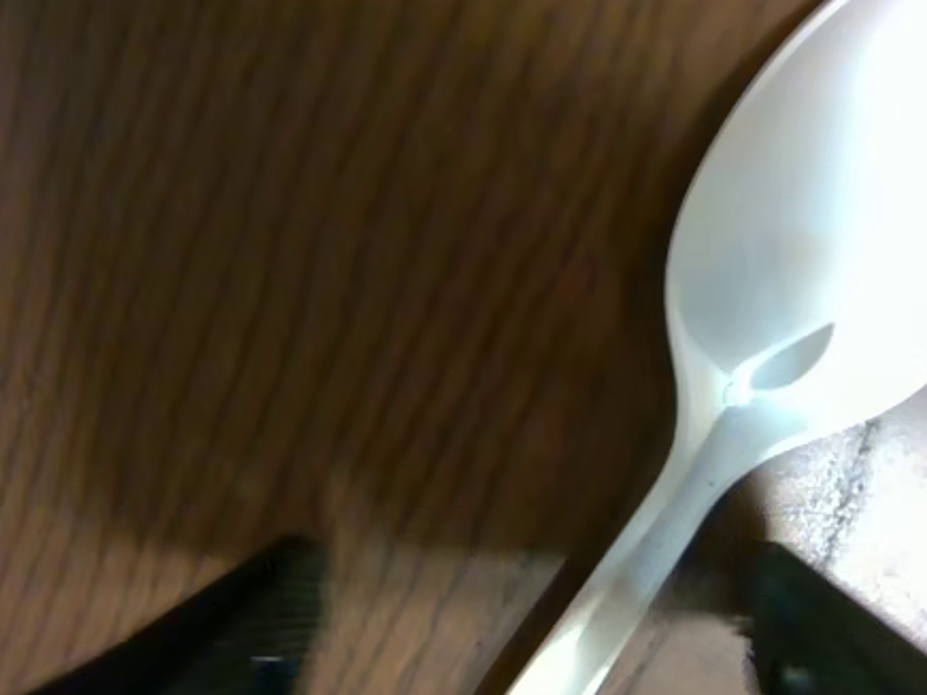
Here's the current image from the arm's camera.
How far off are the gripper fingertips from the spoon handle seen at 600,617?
roughly 0.4 in
